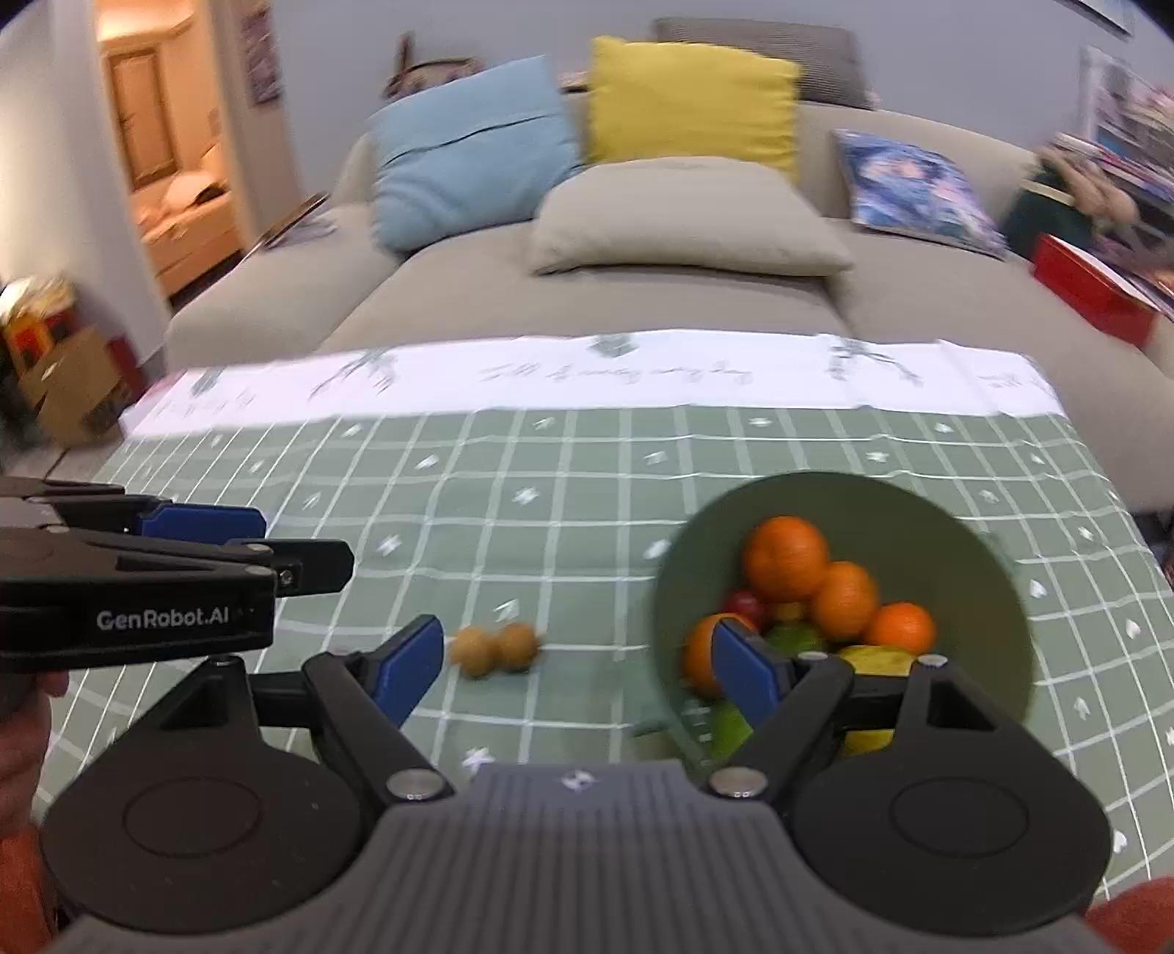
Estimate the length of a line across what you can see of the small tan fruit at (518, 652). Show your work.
Actual span ≈ 2.7 cm
Opposite edges: (518, 622), (518, 671)
Apparent span = 671 - 622 = 49 px
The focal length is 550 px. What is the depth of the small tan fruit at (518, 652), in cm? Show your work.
Depth = focal length × actual span / apparent span = 550 × 2.7 / 49 = 30.3 cm
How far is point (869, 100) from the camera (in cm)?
93.0
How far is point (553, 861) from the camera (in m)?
0.041
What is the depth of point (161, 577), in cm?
8.9
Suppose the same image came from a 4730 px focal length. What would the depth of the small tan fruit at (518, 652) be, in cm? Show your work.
Depth = focal length × actual span / apparent span = 4730 × 2.7 / 49 = 260.6 cm
